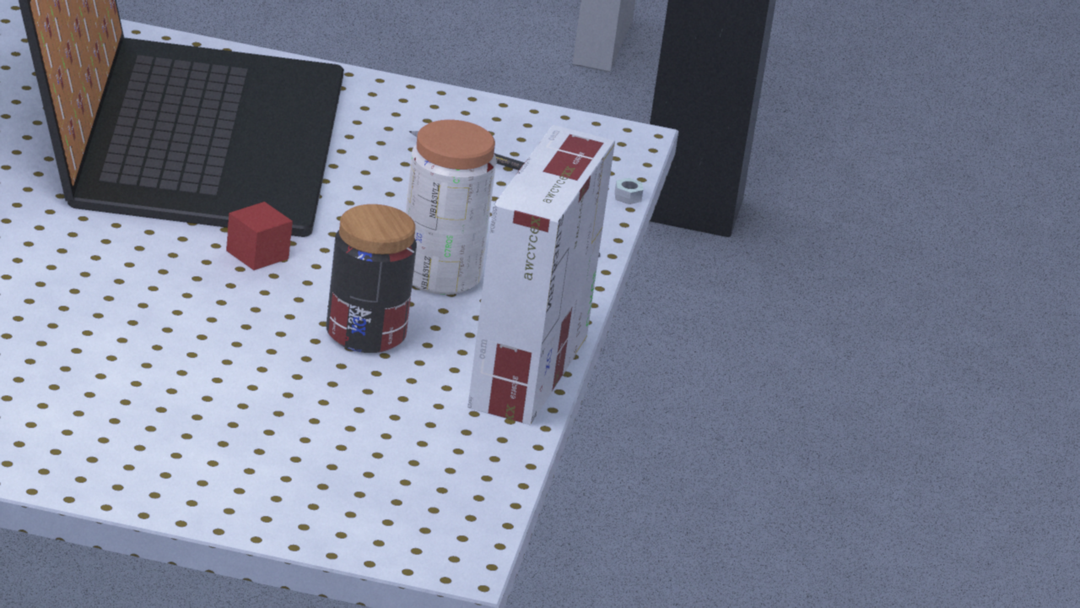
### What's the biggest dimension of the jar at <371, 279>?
0.13 m

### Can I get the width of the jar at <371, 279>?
0.07 m

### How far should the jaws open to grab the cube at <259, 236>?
0.06 m

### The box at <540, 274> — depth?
3.27 m

